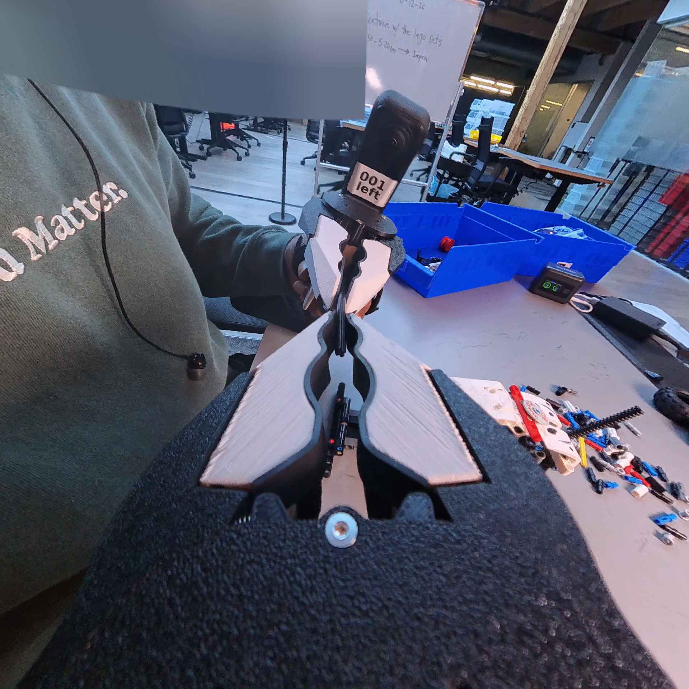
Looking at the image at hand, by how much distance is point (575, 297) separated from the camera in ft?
2.055

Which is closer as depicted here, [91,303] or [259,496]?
[259,496]

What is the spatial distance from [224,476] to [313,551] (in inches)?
1.06

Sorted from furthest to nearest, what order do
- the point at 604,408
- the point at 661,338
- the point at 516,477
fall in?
the point at 661,338
the point at 604,408
the point at 516,477

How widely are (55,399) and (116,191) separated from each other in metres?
0.142

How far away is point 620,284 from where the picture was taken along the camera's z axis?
284.4 centimetres

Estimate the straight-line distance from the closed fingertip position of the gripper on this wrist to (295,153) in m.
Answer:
5.479

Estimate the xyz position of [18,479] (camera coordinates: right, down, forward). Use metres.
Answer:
(-0.148, 0.061, 0.131)

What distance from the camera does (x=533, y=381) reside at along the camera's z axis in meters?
0.394

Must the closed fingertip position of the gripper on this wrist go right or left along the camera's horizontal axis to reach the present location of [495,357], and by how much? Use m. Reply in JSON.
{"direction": "right", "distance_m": 0.220}

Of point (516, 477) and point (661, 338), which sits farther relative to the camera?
point (661, 338)

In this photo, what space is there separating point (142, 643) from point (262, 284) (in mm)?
347

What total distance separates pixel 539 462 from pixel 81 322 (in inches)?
13.01

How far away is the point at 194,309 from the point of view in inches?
9.94

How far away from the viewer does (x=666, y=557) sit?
243 mm

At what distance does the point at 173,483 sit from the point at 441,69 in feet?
9.133

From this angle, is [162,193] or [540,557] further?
[162,193]

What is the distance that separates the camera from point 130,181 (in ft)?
0.700

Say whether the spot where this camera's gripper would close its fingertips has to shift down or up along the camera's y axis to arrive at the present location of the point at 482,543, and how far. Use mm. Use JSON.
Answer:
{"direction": "down", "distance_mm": 49}

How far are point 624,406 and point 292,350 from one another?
487 millimetres

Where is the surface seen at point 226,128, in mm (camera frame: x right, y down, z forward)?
(-1786, -3260, 4366)

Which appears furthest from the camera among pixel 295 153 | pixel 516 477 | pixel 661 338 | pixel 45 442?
pixel 295 153

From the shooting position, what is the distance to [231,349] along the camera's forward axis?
640 millimetres

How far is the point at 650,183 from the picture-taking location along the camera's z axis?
399.2 centimetres

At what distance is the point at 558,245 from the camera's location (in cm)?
62.7

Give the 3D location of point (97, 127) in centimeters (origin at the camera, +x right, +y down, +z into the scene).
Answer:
(-16.7, -14.7, 19.6)

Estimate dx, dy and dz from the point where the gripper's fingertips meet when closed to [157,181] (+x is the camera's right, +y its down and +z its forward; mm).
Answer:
(-168, -132, 107)
